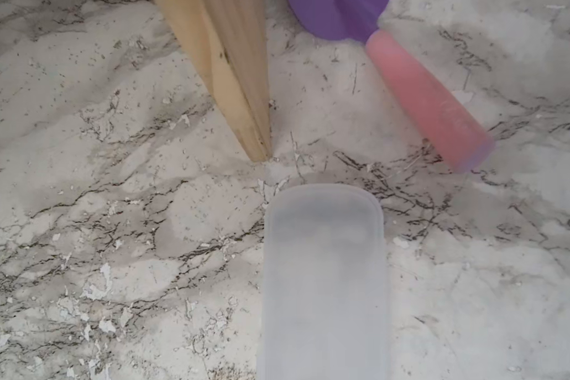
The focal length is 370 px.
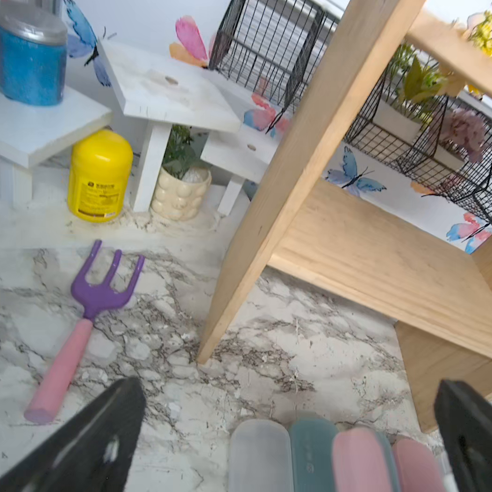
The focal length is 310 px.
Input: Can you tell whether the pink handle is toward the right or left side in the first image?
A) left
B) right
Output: B
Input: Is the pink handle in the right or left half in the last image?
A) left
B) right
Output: A
